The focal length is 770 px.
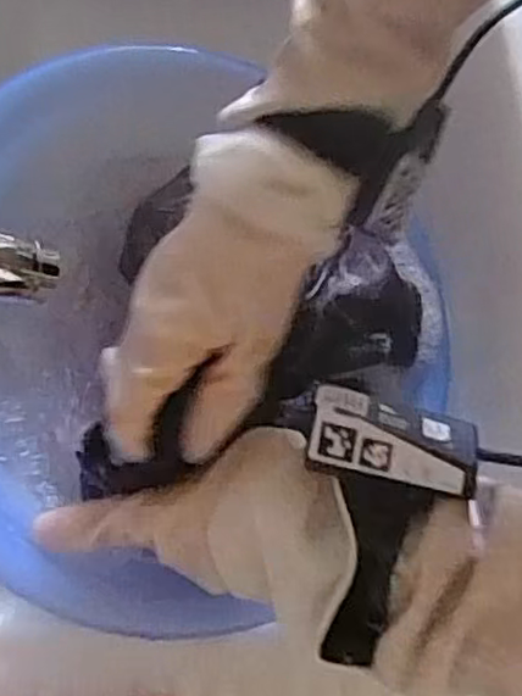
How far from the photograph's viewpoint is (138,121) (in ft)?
1.565

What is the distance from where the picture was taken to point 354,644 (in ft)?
1.095

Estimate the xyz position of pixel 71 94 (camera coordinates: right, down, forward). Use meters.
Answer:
(-0.113, -0.151, 0.431)

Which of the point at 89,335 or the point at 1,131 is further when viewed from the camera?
the point at 89,335

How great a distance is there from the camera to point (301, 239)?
324mm

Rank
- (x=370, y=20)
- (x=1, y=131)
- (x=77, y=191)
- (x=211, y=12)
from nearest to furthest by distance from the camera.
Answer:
(x=370, y=20) → (x=1, y=131) → (x=77, y=191) → (x=211, y=12)

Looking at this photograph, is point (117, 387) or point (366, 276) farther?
point (366, 276)

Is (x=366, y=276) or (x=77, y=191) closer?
(x=366, y=276)

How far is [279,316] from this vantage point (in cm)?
34.7

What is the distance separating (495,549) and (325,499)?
0.070 m

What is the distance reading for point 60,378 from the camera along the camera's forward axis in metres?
0.493

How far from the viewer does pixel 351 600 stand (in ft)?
1.108

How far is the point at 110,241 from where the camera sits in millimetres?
539

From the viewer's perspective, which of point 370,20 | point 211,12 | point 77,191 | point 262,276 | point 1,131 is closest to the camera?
point 370,20

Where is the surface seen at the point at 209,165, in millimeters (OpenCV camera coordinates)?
(-24, -83, 335)

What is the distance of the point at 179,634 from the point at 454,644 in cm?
13.8

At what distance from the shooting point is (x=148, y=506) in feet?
1.227

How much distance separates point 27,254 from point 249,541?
0.158 meters

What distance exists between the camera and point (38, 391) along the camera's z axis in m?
0.486

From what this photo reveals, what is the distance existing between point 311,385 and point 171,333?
4.53 inches

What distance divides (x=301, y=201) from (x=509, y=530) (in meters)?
0.150

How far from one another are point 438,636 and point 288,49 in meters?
0.240

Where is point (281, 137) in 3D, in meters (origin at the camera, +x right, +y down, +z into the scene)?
(0.008, -0.089, 0.312)
